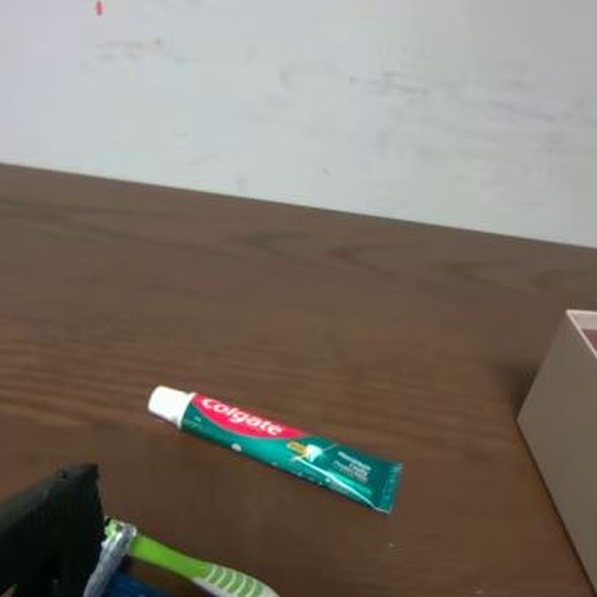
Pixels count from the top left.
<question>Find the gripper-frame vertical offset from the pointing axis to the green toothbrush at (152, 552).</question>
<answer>13.8 centimetres down</answer>
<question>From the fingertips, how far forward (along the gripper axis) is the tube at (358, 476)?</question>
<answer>15.2 centimetres</answer>
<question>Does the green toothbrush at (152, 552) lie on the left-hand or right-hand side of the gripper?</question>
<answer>left</answer>
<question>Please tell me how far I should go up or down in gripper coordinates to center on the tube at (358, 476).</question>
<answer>14.6 centimetres down</answer>
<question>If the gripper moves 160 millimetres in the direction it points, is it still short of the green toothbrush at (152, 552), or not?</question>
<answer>no</answer>
